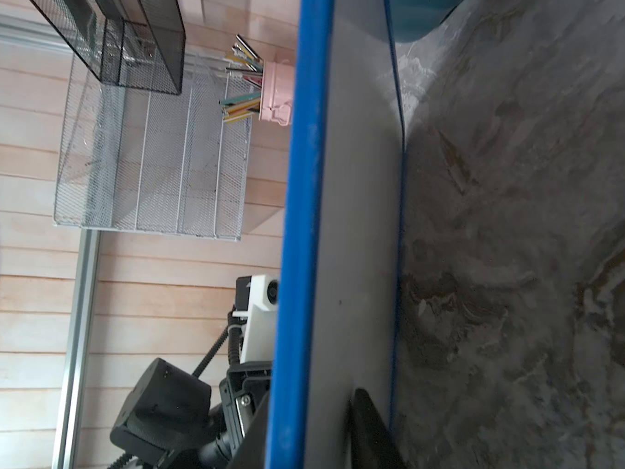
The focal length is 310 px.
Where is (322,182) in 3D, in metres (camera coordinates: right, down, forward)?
(0.002, -0.010, 0.063)

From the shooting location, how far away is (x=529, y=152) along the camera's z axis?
14.1 centimetres

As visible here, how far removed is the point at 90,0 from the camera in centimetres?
40.9

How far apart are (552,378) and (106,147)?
25.99 inches

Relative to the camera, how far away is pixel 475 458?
6.31 inches

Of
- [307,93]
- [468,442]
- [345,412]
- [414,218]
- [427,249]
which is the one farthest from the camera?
[414,218]

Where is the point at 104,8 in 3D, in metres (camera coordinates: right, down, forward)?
(-0.295, -0.301, 0.444)

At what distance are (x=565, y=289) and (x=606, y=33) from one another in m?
0.091

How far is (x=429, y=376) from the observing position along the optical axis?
0.668ft

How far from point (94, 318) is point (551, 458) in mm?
744

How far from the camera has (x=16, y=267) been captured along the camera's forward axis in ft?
1.984

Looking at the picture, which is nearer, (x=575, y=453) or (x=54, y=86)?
(x=575, y=453)

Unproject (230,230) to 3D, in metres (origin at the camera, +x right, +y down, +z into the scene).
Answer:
(-0.160, -0.008, 0.604)

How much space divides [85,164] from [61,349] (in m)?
0.352

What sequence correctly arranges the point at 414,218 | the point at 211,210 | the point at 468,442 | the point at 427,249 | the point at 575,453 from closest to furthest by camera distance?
the point at 575,453 → the point at 468,442 → the point at 427,249 → the point at 414,218 → the point at 211,210

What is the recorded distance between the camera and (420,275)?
0.223 metres

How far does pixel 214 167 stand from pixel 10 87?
415 mm

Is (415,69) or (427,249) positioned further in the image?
(415,69)

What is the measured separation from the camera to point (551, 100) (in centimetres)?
13.2

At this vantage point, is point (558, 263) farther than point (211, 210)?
No

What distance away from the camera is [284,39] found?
1.899 feet

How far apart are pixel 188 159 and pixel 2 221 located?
0.372m

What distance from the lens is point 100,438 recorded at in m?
0.637
